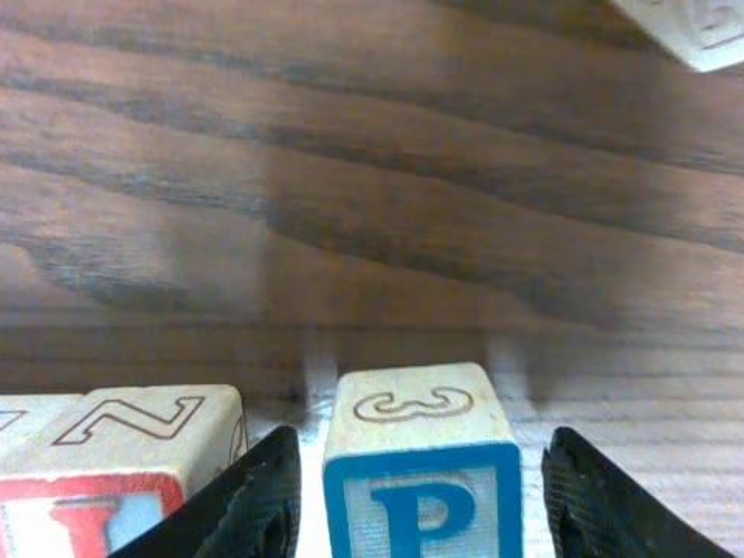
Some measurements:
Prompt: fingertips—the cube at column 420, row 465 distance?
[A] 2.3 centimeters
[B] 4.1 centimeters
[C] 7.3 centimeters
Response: A

